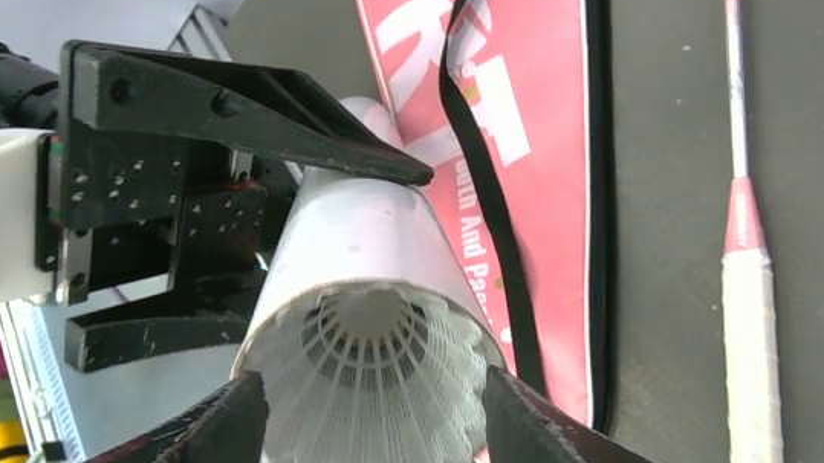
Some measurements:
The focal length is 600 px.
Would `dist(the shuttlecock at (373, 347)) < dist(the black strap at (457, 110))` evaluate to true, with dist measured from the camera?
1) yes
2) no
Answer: 1) yes
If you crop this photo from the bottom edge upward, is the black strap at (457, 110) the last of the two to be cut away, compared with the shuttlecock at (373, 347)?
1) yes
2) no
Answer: 1) yes
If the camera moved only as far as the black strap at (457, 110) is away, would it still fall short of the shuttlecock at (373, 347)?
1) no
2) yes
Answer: 1) no
